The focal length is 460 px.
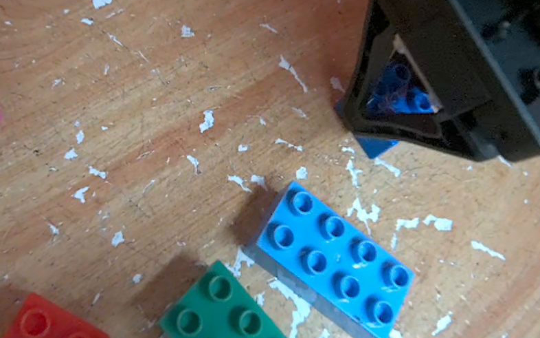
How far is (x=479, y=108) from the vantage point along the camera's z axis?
0.526 ft

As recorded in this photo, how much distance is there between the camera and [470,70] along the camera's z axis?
15.6 cm

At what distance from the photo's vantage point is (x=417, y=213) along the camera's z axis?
23.8 centimetres

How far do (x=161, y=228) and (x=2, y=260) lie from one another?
6.3 cm

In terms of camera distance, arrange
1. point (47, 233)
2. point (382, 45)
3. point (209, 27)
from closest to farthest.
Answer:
point (47, 233)
point (382, 45)
point (209, 27)

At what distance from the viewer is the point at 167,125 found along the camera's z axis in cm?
20.6

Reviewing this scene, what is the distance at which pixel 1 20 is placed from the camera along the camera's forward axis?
0.636 ft

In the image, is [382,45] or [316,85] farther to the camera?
[316,85]

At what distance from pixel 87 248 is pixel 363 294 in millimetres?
113

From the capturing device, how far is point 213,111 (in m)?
0.216

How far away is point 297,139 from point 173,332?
105mm

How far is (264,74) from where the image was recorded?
0.761ft

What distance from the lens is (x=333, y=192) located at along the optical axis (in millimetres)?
226

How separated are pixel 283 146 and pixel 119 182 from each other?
0.257ft

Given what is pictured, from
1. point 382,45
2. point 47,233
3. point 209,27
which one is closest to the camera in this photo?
point 47,233

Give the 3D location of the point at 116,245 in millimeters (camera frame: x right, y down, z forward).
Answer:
(-64, 29, 183)

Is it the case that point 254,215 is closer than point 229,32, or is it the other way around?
point 254,215

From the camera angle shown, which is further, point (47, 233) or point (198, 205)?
point (198, 205)

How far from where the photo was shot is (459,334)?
0.740 ft

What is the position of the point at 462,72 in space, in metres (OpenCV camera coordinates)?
(0.061, -0.029, 0.159)

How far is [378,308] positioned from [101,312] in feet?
0.364

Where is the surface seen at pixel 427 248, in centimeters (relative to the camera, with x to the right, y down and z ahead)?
(7.4, 3.6, 23.4)

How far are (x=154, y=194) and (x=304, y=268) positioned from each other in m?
0.069
